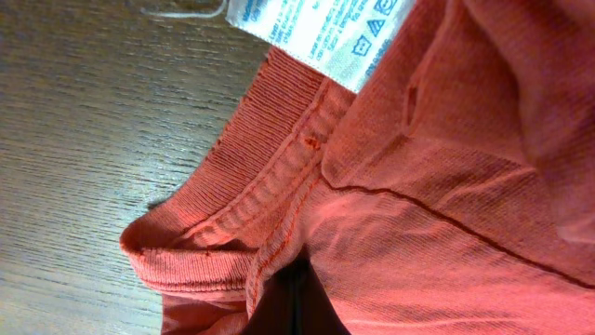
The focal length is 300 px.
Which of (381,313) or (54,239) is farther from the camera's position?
(54,239)

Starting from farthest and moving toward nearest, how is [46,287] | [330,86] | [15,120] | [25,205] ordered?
1. [46,287]
2. [25,205]
3. [15,120]
4. [330,86]

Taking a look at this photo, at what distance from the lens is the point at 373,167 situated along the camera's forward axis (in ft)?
0.229

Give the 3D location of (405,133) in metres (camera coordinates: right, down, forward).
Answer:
(0.023, -0.007, 0.064)

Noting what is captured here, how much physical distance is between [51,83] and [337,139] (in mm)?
81

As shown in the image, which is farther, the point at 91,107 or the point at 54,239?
the point at 54,239

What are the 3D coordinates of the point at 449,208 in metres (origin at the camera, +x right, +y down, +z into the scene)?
(0.036, 0.010, 0.073)

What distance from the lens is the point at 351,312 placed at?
101 millimetres

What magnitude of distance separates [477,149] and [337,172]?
0.099 ft

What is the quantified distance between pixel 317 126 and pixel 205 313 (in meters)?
0.090

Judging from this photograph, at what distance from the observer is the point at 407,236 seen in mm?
79

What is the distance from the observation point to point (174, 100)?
3.07 inches

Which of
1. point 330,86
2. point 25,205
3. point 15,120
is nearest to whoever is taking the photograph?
point 330,86

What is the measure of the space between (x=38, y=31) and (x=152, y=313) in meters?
0.114

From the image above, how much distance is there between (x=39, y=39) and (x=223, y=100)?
52mm

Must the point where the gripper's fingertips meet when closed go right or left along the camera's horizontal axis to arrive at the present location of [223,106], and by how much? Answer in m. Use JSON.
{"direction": "left", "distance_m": 0.018}

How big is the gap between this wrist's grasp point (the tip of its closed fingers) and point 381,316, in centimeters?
3.2

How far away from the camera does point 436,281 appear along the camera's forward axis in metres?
0.085

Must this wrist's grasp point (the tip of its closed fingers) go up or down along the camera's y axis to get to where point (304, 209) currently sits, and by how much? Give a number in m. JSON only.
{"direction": "up", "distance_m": 0.023}

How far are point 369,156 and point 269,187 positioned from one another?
0.096 feet

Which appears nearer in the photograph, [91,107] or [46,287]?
[91,107]

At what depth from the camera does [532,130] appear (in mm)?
56

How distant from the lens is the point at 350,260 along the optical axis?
89 mm

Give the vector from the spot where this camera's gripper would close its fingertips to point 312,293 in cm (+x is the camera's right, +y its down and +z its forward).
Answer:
(0.4, -0.4, -2.5)

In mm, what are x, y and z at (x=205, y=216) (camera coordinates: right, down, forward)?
(-29, 15, 93)

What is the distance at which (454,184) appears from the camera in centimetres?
6.9

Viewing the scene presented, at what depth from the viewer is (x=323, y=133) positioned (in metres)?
0.072
